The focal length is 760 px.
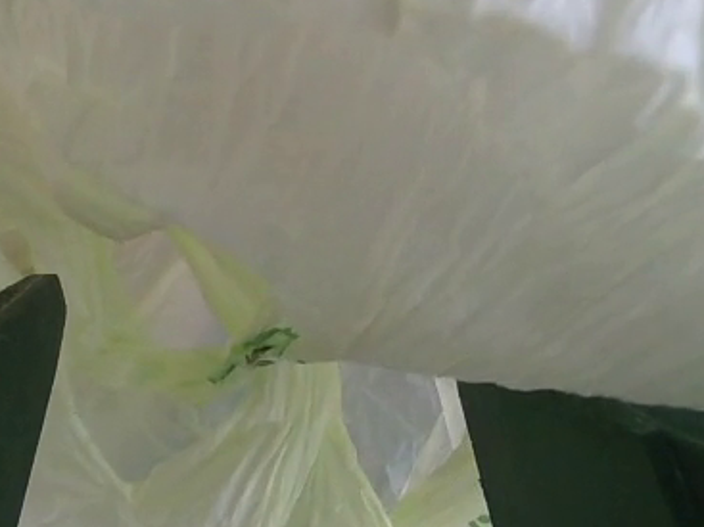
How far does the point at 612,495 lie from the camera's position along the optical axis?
86 mm

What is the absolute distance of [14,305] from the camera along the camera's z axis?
0.388 ft

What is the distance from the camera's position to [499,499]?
0.123 metres

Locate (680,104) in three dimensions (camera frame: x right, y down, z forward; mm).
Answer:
(32, -16, 78)

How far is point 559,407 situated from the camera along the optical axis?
10.0 centimetres

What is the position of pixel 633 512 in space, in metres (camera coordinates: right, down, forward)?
(0.028, 0.025, 0.082)

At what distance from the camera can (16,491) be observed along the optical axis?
12.0 centimetres

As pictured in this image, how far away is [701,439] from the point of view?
7.7 cm

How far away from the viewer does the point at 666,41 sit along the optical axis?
77 mm

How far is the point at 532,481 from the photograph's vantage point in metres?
0.110

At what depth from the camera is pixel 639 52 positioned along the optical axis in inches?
3.00

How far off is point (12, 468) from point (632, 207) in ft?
0.323

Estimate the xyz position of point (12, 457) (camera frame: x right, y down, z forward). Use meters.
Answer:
(-0.054, 0.031, 0.117)
